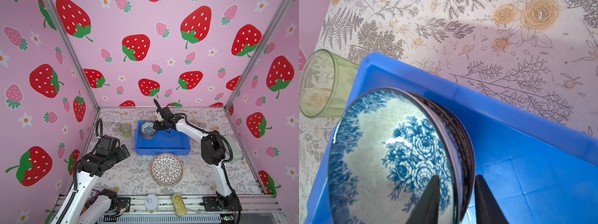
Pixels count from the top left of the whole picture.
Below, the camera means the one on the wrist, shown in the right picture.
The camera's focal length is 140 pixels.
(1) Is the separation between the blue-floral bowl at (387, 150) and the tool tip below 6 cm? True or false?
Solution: false
